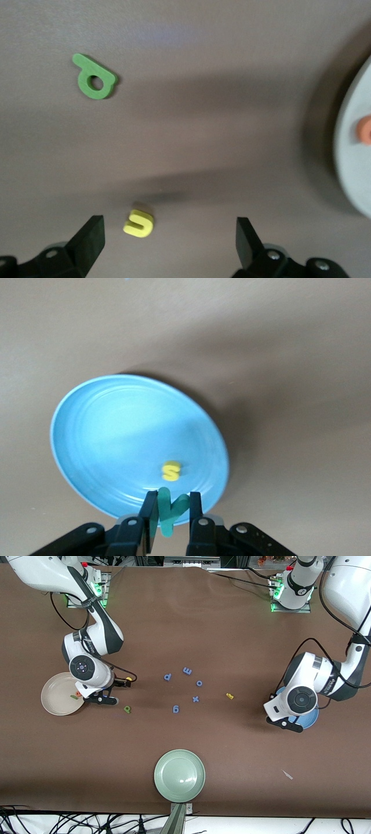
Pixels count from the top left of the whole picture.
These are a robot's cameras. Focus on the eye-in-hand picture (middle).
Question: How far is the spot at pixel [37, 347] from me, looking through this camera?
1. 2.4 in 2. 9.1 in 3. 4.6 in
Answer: 2.

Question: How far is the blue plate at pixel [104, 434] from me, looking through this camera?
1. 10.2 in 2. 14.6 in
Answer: 1.

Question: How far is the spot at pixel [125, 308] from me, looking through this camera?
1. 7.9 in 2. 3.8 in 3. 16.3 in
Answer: 1.

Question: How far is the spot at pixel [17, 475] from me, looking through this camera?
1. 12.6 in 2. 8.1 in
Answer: 1.

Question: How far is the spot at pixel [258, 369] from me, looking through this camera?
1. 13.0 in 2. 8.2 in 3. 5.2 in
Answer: 2.

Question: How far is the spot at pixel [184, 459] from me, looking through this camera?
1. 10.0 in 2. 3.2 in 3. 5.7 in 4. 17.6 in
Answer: 1.

